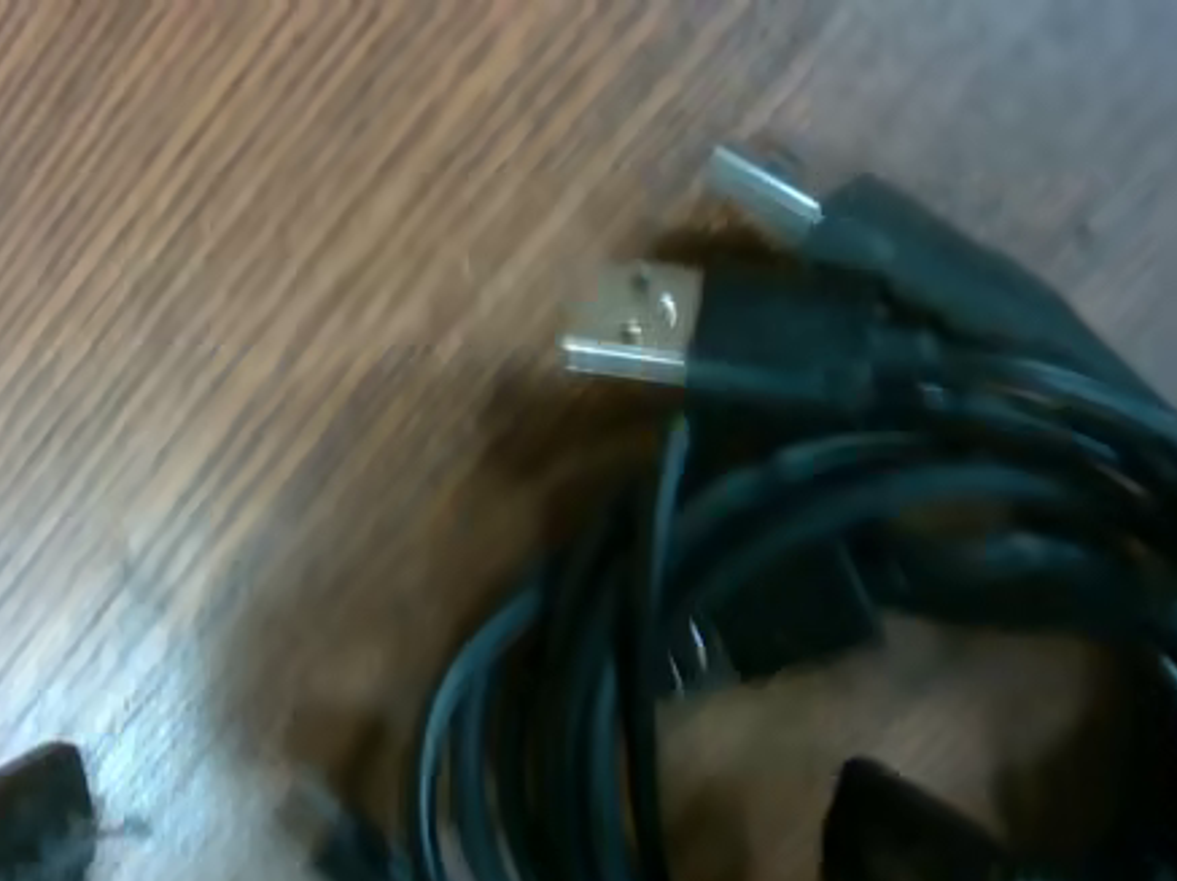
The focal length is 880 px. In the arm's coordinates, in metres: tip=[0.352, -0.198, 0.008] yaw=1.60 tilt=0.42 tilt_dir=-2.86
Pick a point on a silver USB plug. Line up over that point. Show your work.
Silver USB plug: at (634, 321)
Spot straight below the gripper: (476, 746)
Offset right in the image ~ 0.019 m
Offset up in the image ~ 0.054 m
Image right, in the arm's axes = (cos(yaw), sin(yaw)) = (cos(1.60), sin(1.60)) = (-0.029, 1.000)
Image up, in the arm's axes = (-sin(yaw), cos(yaw)) = (-1.000, -0.029)
Move = offset right * image right + offset up * image up = 0.019 * (-0.029, 1.000) + 0.054 * (-1.000, -0.029) = (-0.055, 0.017) m
Goal = tip + move = (0.352, -0.198) + (-0.055, 0.017) = (0.297, -0.181) m
Distance to move = sqrt((-0.055)**2 + 0.017**2) = 0.058 m
Lined up before moving (within 0.02 m)? 0.058 >= 0.02, so no
